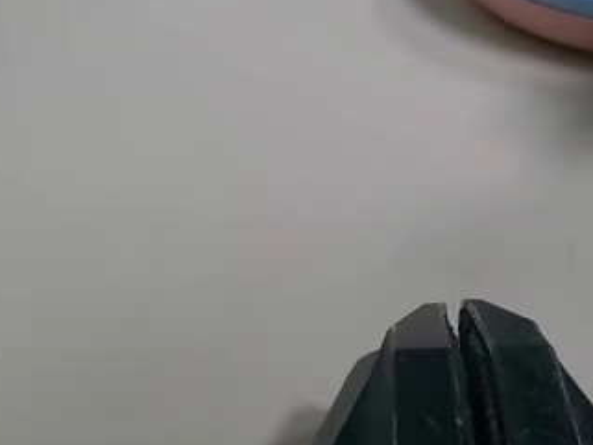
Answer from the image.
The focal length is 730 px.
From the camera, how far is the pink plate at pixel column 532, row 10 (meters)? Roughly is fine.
0.35 m.

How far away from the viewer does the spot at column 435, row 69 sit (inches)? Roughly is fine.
14 in.

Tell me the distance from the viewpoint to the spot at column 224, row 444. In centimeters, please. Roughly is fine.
18 cm.

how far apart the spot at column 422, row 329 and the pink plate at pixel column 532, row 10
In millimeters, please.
313 mm.

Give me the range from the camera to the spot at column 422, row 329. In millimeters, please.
82 mm.

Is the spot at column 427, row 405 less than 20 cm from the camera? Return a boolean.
True

